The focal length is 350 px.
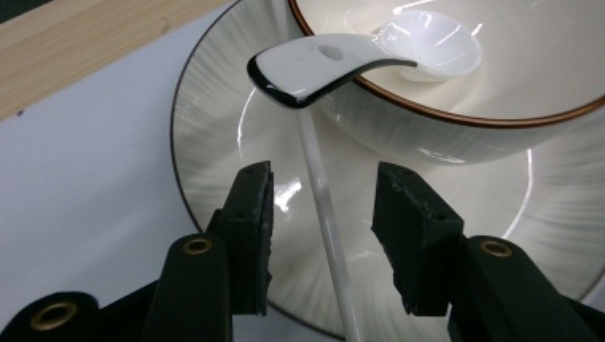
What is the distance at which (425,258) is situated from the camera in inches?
2.82

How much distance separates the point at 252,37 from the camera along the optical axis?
165mm

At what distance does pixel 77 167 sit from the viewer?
0.16m

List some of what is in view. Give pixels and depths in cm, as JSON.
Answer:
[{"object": "white spoon", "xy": [339, 62], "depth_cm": 8.1}, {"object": "thin white chopstick", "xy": [319, 193], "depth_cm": 14.9}, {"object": "saucer", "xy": [210, 137], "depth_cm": 14.7}, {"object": "bowl", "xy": [513, 42], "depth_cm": 14.5}]

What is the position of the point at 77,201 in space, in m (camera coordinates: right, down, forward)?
(-0.101, 0.014, 0.151)

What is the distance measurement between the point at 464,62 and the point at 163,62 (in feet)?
0.49

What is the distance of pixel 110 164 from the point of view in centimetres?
15.8

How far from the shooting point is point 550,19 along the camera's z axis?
13.3 cm

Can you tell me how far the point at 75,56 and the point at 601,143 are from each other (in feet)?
0.91

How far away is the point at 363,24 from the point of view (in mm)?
144

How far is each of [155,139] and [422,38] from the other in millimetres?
131

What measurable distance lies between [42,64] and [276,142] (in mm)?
165

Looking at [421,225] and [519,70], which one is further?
[519,70]

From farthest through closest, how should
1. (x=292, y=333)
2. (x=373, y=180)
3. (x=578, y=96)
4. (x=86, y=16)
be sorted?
1. (x=86, y=16)
2. (x=373, y=180)
3. (x=292, y=333)
4. (x=578, y=96)

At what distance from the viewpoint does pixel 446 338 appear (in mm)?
110

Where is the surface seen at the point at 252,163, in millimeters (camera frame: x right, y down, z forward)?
(-22, -4, 154)

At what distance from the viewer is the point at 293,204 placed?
14.9 cm

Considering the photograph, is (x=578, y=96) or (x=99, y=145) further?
(x=99, y=145)
